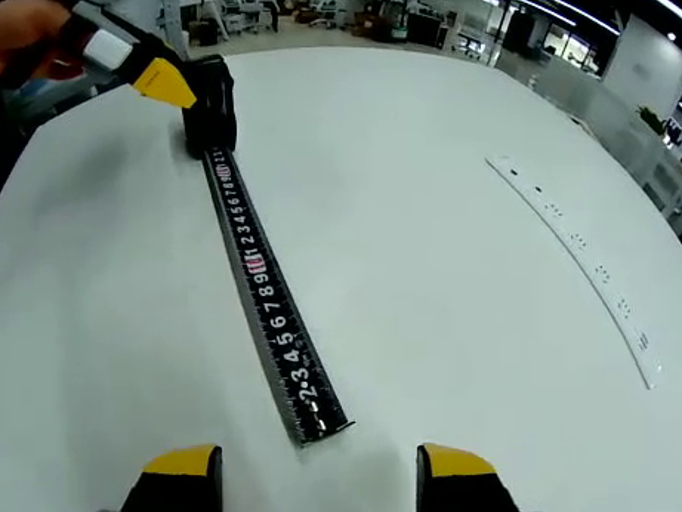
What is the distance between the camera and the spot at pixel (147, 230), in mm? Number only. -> 198
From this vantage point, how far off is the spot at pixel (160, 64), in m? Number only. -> 0.162
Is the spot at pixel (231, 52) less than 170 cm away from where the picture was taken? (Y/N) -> N
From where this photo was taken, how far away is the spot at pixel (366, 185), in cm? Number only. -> 25.2
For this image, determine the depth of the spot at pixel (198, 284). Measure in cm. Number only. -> 17.5
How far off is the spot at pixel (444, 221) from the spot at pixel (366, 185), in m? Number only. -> 0.069
